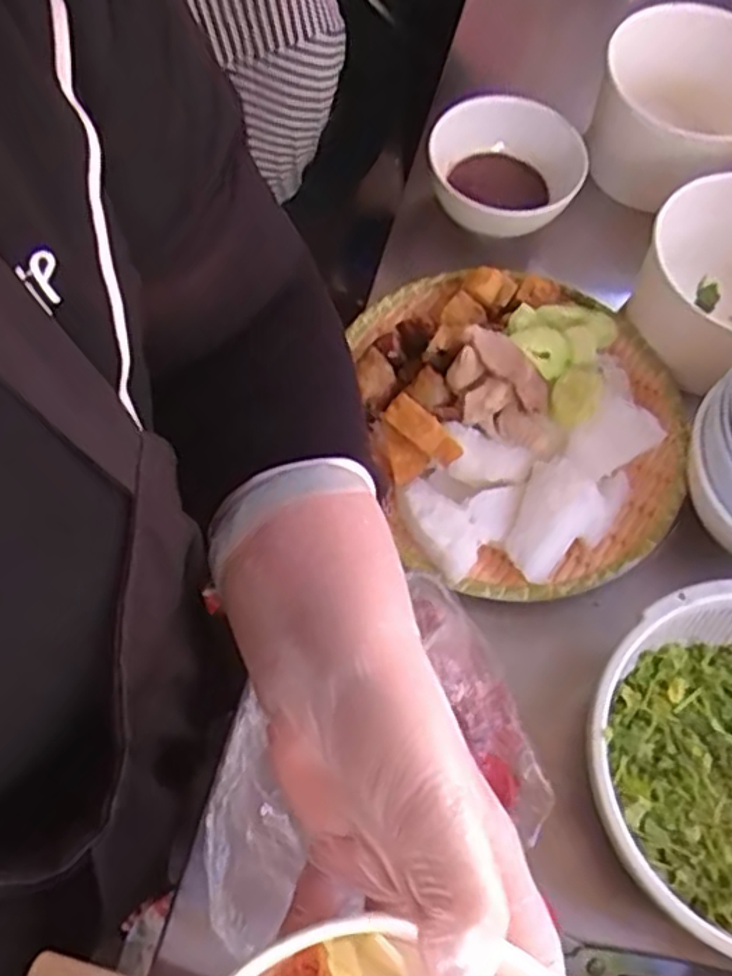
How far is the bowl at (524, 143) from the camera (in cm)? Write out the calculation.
Edges: (428, 164), (588, 164)
Actual size ≈ 11.9 cm
Size in the image = 588 − 428 = 160 px
Focal length ≈ 800 px
Depth = focal length × actual size / size in the image = 800 × 11.9 / 160 = 59.5 cm
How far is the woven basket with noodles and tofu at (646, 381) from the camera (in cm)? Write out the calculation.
Edges: (354, 358), (658, 360)
Actual size ≈ 19.8 cm
Size in the image = √((658 − 354)² + (360 − 358)²) = 304 px
Depth = focal length × actual size / size in the image = 800 × 19.8 / 304 = 52.1 cm
